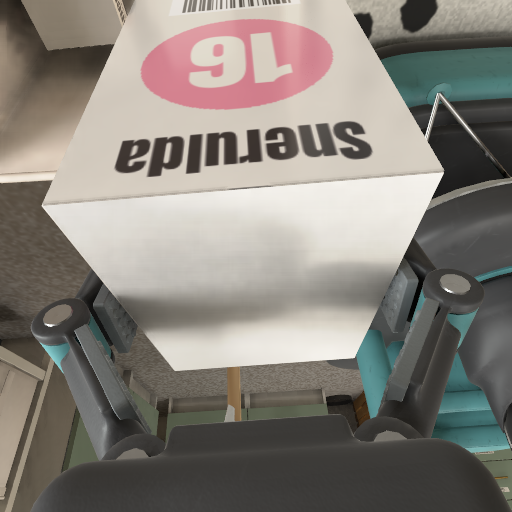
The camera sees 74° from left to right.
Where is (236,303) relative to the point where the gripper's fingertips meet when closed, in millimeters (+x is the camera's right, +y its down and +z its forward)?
(-5, 20, -25)

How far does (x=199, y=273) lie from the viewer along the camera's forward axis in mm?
96

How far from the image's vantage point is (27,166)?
299mm

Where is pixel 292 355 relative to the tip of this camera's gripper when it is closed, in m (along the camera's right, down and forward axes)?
(0.017, 0.049, 0.016)

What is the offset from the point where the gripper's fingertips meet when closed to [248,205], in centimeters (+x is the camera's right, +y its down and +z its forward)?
(-0.1, -0.7, -6.1)

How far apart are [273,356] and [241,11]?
0.140 metres

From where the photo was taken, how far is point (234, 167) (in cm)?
7.5

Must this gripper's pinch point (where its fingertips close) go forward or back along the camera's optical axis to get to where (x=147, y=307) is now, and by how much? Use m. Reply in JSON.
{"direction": "back", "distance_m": 0.026}

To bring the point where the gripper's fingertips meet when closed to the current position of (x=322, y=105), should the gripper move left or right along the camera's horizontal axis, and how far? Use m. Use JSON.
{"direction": "right", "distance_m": 0.018}

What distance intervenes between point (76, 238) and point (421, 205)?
3.20 inches

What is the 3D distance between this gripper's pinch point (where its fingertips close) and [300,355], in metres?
0.056

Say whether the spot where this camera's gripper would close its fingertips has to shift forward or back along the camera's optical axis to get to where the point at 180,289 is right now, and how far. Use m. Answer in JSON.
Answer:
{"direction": "back", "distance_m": 0.034}

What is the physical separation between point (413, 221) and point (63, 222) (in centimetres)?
8.2

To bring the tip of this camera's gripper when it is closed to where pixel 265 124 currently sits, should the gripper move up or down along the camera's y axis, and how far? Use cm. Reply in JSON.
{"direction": "up", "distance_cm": 2.8}

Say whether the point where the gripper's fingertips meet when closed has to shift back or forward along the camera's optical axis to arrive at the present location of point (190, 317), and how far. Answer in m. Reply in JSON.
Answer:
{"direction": "back", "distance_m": 0.019}

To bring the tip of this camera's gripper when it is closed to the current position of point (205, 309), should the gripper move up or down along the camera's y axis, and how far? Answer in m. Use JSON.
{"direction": "down", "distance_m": 0.022}

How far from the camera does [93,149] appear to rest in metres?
0.082

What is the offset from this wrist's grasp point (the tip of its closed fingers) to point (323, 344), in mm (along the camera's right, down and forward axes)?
(30, 42, 7)

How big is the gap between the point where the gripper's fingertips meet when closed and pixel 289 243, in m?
0.050

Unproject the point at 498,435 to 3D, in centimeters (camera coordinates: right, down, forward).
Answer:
(38.1, 28.2, 53.3)
